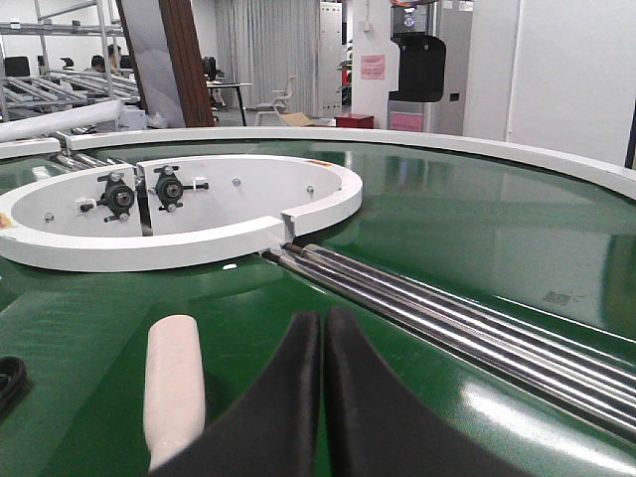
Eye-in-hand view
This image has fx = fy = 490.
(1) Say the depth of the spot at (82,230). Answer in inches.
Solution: 38.5 in.
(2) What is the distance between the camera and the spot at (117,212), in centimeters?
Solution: 104.8 cm.
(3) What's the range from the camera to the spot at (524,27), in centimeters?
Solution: 341.3 cm.
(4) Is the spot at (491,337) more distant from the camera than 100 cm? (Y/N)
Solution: N.
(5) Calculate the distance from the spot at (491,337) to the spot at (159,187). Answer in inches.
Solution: 33.3 in.
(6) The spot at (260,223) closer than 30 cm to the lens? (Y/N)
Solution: N.
